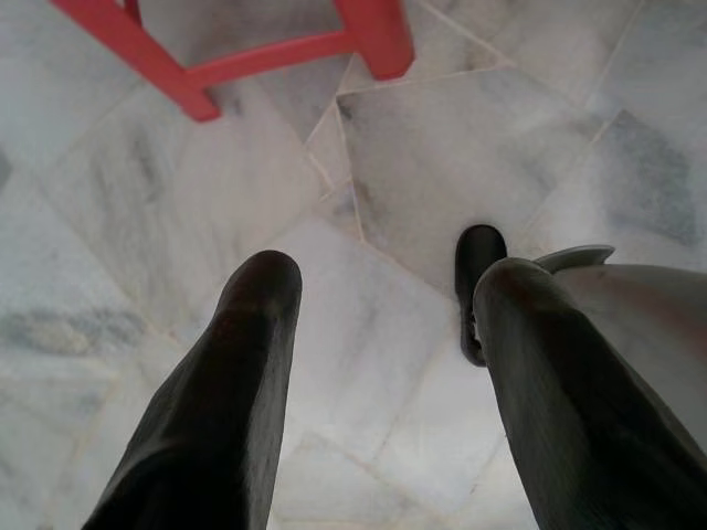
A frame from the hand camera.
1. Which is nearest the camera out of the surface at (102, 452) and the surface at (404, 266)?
surface at (404, 266)
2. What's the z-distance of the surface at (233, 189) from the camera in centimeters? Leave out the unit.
67.7
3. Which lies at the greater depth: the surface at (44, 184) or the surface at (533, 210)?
surface at (44, 184)
